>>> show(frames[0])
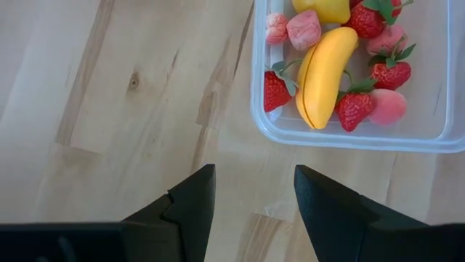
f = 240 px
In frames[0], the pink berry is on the right.
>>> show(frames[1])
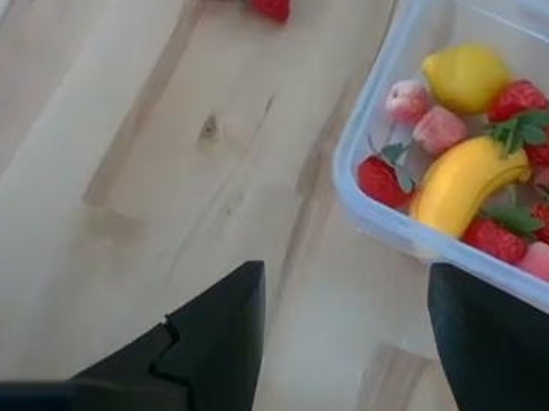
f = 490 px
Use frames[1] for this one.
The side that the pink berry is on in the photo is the right.
